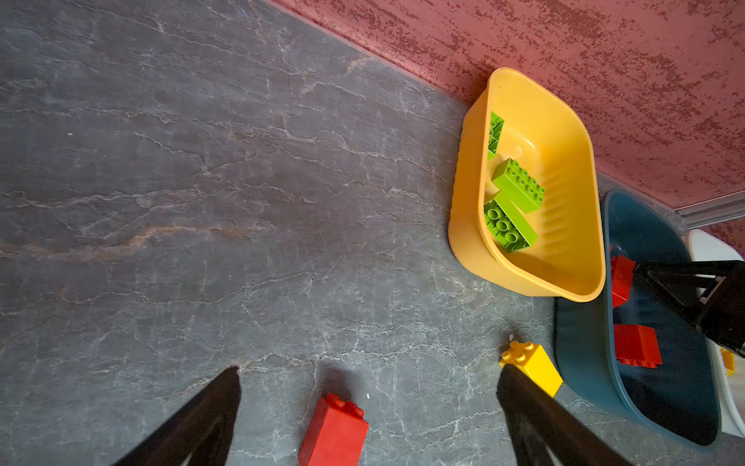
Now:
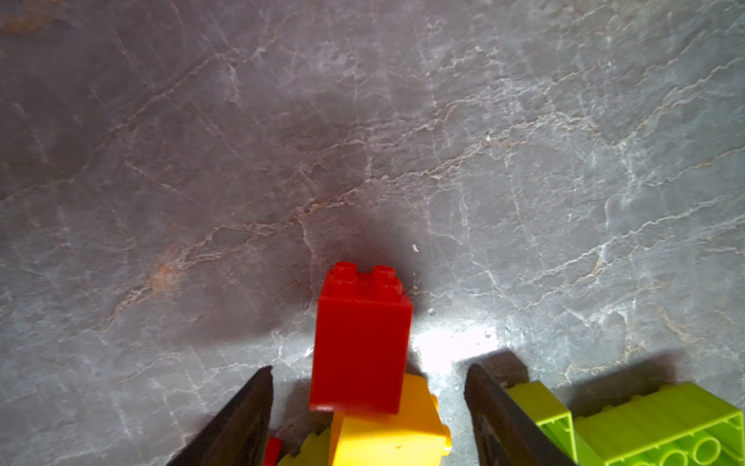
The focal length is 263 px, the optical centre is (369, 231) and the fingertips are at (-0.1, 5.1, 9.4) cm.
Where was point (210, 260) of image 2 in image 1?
[259, 371]
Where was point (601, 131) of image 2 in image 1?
[457, 358]
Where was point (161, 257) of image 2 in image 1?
[233, 361]
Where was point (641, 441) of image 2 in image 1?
out of view
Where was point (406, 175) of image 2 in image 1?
[372, 353]
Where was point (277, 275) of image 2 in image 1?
[291, 392]
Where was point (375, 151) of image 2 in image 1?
[361, 337]
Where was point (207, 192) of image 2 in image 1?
[275, 332]
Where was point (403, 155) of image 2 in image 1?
[373, 343]
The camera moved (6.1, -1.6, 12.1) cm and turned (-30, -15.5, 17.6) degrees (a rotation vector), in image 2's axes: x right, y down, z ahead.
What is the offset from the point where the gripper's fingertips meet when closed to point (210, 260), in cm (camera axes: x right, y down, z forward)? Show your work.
Same point in image 1: (259, 371)
Lens distortion: small
Without the rotation = (259, 371) rotated by (30, 15.5, -17.6) degrees = (364, 232)
Shift in x = 364 - 210 = 154 px
Pixels from centre = 364 - 369 = -5 px
Depth = (focal length * move right - pixels from centre * move ahead) / shift = (263 * 6.1 - (-5) * 12.1) / 154 = (1604.3 - (-60.5)) / 154 = 1664.8 / 154 = 10.8 cm
Right of the camera = (x - centre x) * depth / focal length = (210 - 369) * 10.8 / 263 = -6.5 cm
Down from the camera = (y - centre y) * depth / focal length = (260 - 231) * 10.8 / 263 = 1.2 cm
Offset = (right, down, depth) - fingertips = (-6.5, 1.2, 10.8) - (-0.1, 5.1, 9.4) = (-6.4, -3.9, 1.4) cm
Between the fingers? no
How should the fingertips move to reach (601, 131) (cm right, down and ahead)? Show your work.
Same point in image 1: (457, 358)
Lens distortion: small
Without the rotation = (457, 358) rotated by (30, 15.5, -17.6) degrees = (552, 175)
Shift in x = 552 - 601 = -49 px
Pixels from centre = 552 - 369 = 183 px
Depth = (focal length * move right - pixels from centre * move ahead) / shift = (263 * 6.1 - 183 * 12.1) / (-49) = (1604.3 - 2214.3) / (-49) = -610 / (-49) = 12.4 cm
Right of the camera ≈ 11.0 cm
Down from the camera ≈ -4.4 cm
Offset = (right, down, depth) - fingertips = (11.0, -4.4, 12.4) - (-0.1, 5.1, 9.4) = (11.1, -9.5, 3.0) cm
Between the fingers? no
